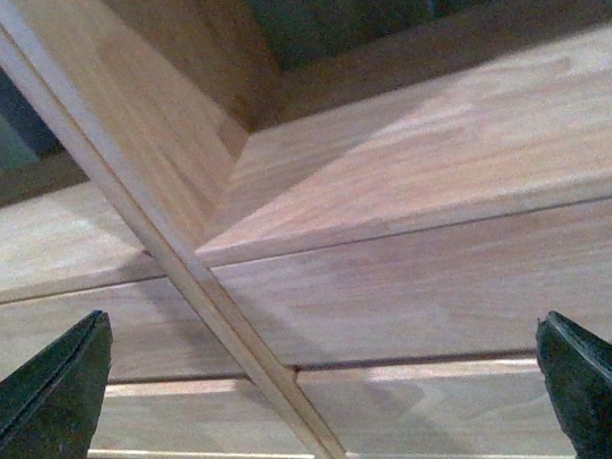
Question: What's the camera depth reading for the divider at (121, 169)?
Answer: 35 centimeters

Question: Estimate the distance that separates point (411, 451) and point (552, 247).
Answer: 31 centimeters

Question: What is the depth separation between point (358, 122) and point (411, 451), the farther of the two?
Answer: 9 centimeters

